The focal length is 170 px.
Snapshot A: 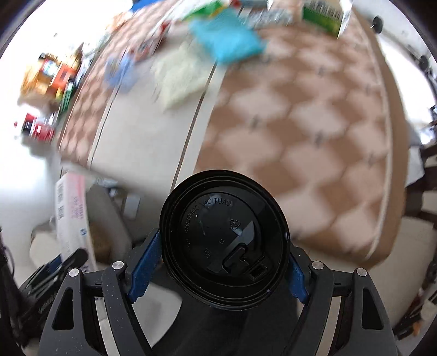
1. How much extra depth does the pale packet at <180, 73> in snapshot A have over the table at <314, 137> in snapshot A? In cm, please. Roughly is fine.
6 centimetres
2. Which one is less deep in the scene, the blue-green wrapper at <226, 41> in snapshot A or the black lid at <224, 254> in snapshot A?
the black lid
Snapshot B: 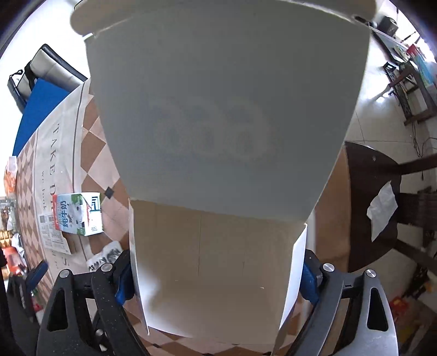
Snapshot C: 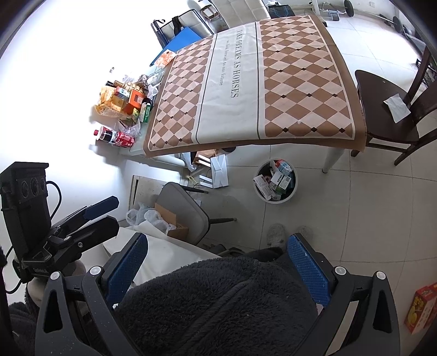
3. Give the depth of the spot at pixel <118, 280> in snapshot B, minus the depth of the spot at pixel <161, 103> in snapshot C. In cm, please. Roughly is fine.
-68 centimetres
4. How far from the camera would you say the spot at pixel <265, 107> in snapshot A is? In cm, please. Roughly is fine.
20 centimetres
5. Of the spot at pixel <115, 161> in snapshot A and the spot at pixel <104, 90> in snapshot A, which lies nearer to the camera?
the spot at pixel <115, 161> in snapshot A
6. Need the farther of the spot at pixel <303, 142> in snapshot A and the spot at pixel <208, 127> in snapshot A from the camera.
the spot at pixel <208, 127> in snapshot A
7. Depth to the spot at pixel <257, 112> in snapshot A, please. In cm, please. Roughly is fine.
20 centimetres
